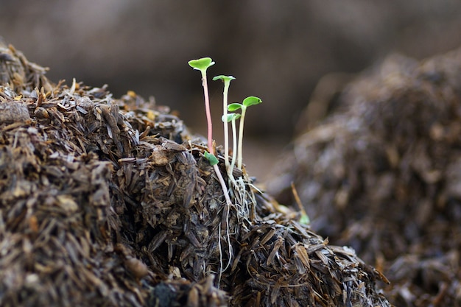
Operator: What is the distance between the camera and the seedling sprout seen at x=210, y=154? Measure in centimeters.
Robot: 28.5cm.
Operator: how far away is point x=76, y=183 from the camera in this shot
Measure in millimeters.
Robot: 246mm.
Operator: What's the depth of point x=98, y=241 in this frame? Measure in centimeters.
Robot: 24.9cm.
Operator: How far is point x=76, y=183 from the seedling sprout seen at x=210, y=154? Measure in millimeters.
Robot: 63mm.
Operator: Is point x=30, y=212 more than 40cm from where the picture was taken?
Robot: No.
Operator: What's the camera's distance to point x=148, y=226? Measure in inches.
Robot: 11.0in.
